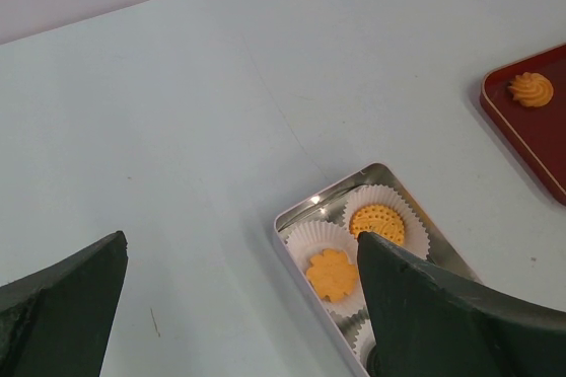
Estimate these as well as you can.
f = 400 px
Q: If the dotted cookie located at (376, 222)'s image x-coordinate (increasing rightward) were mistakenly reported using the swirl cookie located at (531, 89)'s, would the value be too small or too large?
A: too large
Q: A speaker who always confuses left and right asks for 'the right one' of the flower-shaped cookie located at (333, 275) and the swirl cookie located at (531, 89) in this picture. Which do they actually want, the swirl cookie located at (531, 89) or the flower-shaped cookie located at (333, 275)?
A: the flower-shaped cookie
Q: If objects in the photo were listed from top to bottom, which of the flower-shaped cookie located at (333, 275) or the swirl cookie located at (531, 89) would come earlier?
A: the swirl cookie
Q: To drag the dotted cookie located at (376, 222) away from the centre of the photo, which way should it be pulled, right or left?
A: right
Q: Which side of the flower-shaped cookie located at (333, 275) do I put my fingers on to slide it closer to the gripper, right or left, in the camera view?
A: right
